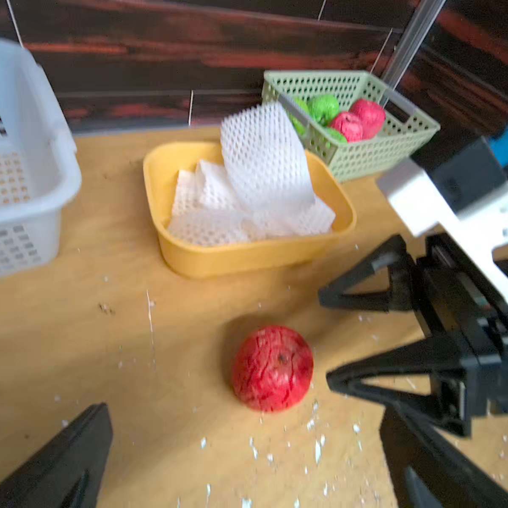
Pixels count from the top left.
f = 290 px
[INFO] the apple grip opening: 3in
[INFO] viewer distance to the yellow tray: 12in
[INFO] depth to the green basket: 19in
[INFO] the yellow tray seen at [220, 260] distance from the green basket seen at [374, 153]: 14in
